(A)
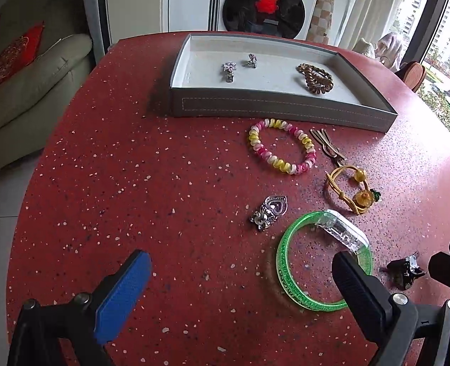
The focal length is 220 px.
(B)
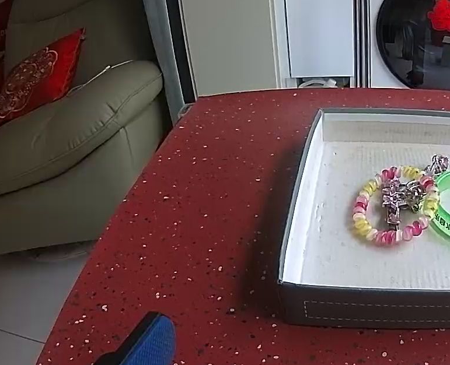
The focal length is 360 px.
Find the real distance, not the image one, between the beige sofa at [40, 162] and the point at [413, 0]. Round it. 122 cm
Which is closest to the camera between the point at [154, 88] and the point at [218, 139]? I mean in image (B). the point at [218, 139]
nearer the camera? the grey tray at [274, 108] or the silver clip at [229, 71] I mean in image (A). the grey tray
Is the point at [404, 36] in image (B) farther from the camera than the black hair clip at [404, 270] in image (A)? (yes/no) yes
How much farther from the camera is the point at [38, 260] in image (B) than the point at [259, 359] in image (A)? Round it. 106 cm
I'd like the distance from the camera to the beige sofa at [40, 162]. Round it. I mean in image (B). 86 cm
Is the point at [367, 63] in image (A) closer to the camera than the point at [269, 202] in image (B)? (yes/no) no
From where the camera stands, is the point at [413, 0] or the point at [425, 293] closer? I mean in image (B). the point at [425, 293]
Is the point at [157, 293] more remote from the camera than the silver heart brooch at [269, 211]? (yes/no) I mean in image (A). no
